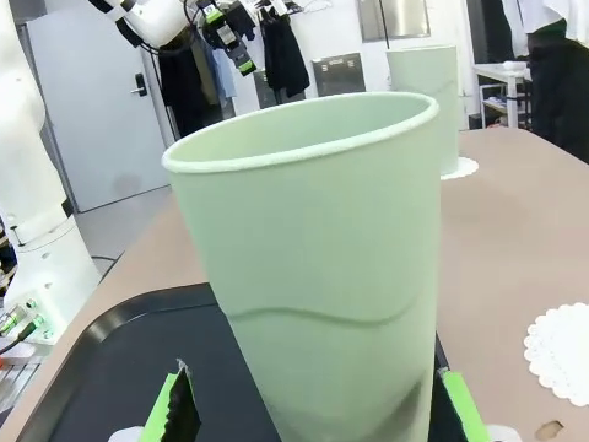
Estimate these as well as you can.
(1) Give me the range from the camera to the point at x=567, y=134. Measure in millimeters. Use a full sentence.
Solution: Looking through the camera, the point at x=567, y=134 is about 1767 millimeters away.
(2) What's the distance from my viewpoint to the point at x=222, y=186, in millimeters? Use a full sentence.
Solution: In camera coordinates, the point at x=222, y=186 has a depth of 106 millimeters.
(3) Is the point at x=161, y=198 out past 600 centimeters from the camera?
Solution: No
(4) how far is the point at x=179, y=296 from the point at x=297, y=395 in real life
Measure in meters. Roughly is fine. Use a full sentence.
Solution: The straight-line distance between the point at x=297, y=395 and the point at x=179, y=296 is 0.24 meters.
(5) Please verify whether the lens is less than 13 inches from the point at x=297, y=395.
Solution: Yes
